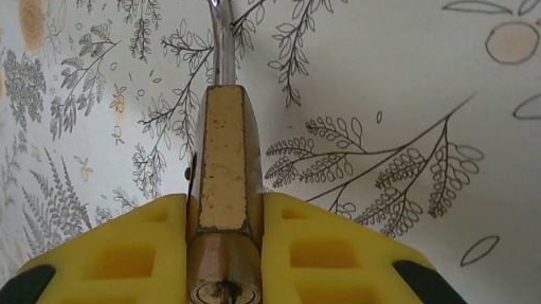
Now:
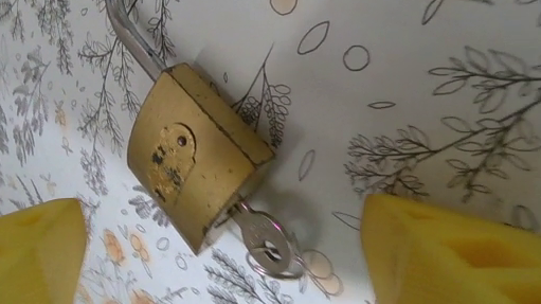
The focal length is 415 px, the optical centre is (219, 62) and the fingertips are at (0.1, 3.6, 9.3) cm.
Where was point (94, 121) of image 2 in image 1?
[164, 119]
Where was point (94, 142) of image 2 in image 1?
[158, 141]
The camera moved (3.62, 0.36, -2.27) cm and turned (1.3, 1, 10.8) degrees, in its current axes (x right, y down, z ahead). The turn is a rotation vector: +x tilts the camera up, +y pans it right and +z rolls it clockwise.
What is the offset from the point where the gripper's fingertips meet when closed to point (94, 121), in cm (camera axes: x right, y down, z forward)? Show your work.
Match in image 1: (164, 119)
Lens distortion: small
Corrected for the turn = (164, 119) rotated by (-1.3, -1, -10.8) degrees = (169, 139)
Parallax in x = 169 − 94 = 75 px
Pixels from centre = 169 − 219 = -50 px
Depth = (focal length × move right − pixels from centre × move ahead) ÷ parallax = (415 × 3.62 − (-50) × (-2.27)) ÷ 75 = (1502.3 − 113.5) ÷ 75 = 1388.8 ÷ 75 = 18.5 cm
Right of the camera = (x − centre x) × depth ÷ focal length = (94 − 219) × 18.5 ÷ 415 = -5.6 cm
Down from the camera = (y − centre y) × depth ÷ focal length = (121 − 62) × 18.5 ÷ 415 = 2.6 cm
Offset = (right, down, depth) − fingertips = (-5.6, 2.6, 18.5) − (0.1, 3.6, 9.3) = (-5.7, -1.0, 9.2) cm
Between the fingers? no
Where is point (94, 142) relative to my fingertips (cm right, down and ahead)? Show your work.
Match in image 1: (158, 141)
Lens distortion: small
Corrected for the turn = (158, 141) rotated by (-1.3, -1, -10.8) degrees = (167, 162)
Parallax in x = 167 − 94 = 73 px
Pixels from centre = 167 − 219 = -52 px
Depth = (focal length × move right − pixels from centre × move ahead) ÷ parallax = (415 × 3.62 − (-52) × (-2.27)) ÷ 73 = (1502.3 − 118.04) ÷ 73 = 1384.26 ÷ 73 = 19.0 cm
Right of the camera = (x − centre x) × depth ÷ focal length = (94 − 219) × 19.0 ÷ 415 = -5.7 cm
Down from the camera = (y − centre y) × depth ÷ focal length = (142 − 62) × 19.0 ÷ 415 = 3.7 cm
Offset = (right, down, depth) − fingertips = (-5.7, 3.7, 19.0) − (0.1, 3.6, 9.3) = (-5.8, 0.1, 9.7) cm
Between the fingers? no
